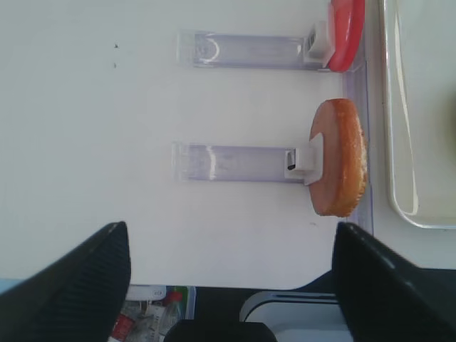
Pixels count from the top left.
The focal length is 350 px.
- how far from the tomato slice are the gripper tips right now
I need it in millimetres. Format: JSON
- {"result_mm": 227}
